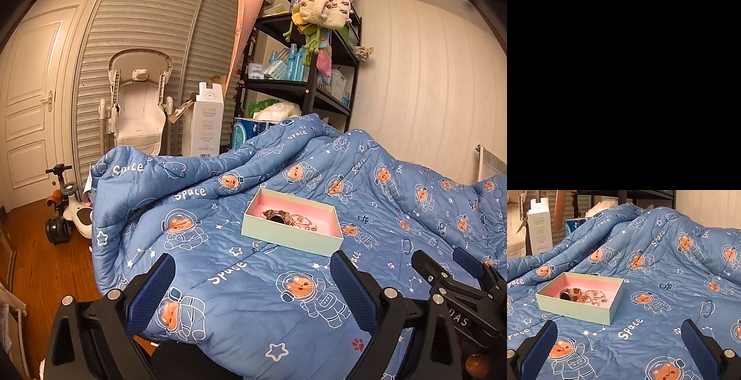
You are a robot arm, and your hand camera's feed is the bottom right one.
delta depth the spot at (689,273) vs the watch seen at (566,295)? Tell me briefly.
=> It's 15.3 cm farther away.
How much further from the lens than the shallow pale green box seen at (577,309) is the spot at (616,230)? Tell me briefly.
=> Depth difference is 26.2 cm.
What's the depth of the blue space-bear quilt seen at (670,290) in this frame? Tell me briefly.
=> Depth: 48.6 cm.
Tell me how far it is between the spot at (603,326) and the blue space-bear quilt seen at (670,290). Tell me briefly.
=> approx 25.4 cm
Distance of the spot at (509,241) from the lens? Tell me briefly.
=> Looks like 104.9 cm.
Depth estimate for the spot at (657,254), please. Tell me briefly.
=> 55.5 cm from the camera.
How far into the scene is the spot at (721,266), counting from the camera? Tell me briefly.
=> Roughly 49.7 cm from the viewpoint.
